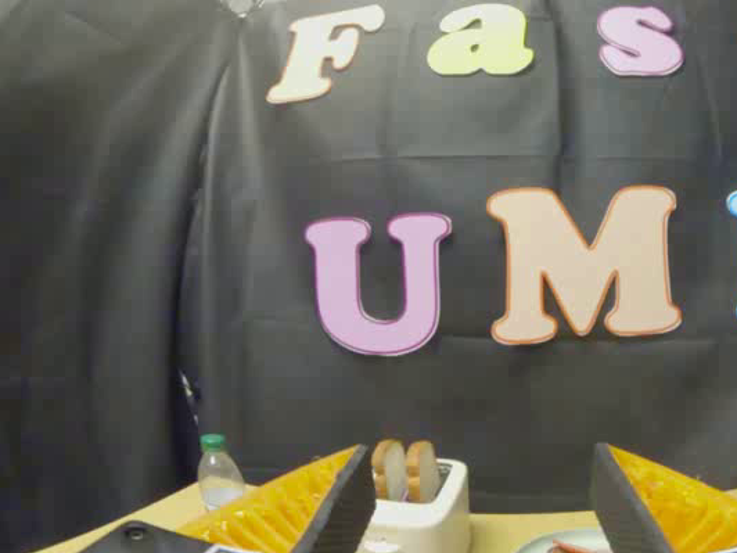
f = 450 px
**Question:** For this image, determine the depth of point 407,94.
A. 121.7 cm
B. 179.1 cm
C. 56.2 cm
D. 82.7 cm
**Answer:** D

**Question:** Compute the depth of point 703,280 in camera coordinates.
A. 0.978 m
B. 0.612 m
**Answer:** B

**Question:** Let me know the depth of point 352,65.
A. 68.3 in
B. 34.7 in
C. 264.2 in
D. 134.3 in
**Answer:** B

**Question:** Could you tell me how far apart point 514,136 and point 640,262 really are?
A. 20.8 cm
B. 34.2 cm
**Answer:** B

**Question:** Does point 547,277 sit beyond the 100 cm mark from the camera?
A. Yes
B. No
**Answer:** B

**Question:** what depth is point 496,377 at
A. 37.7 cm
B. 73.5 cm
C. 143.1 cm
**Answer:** B

